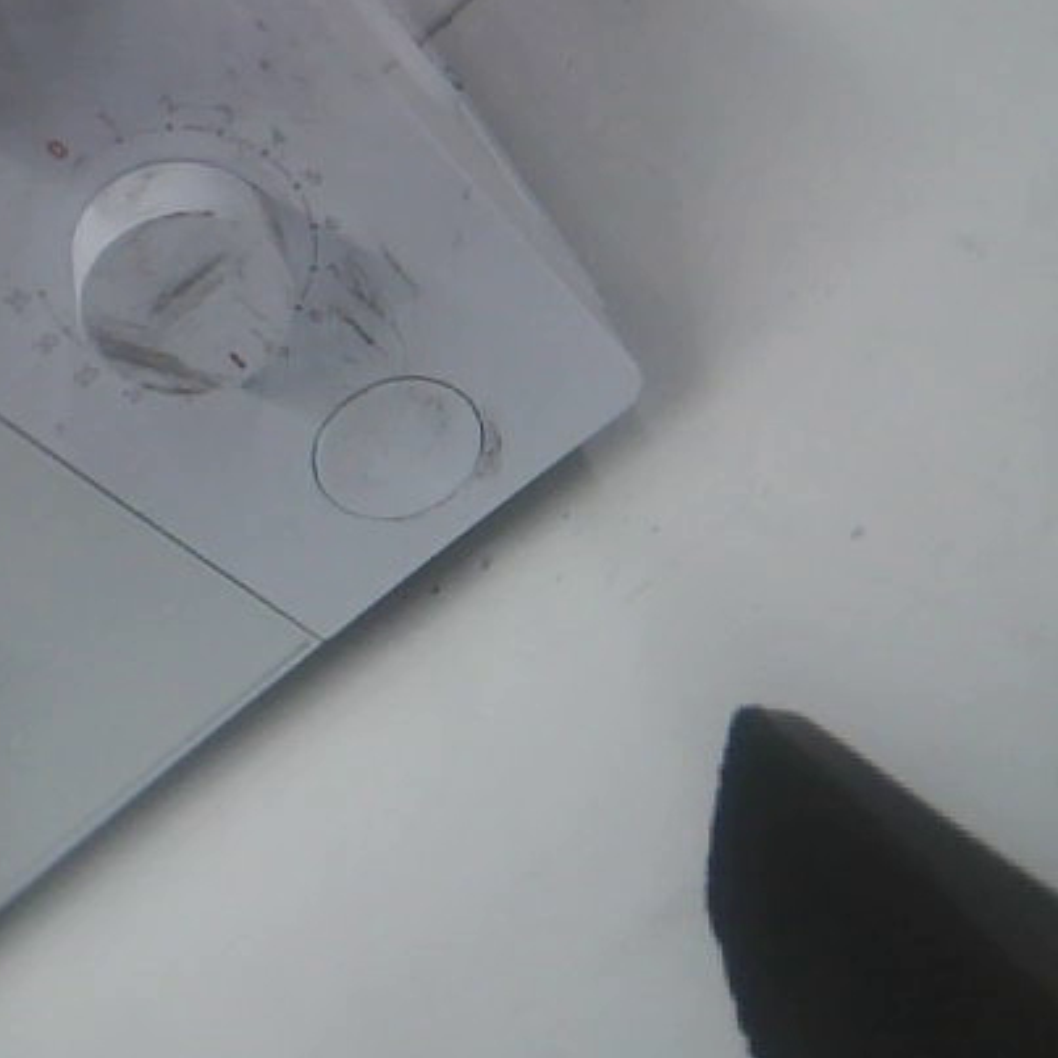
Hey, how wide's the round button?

about 1.4 inches

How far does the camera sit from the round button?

about 10.4 inches

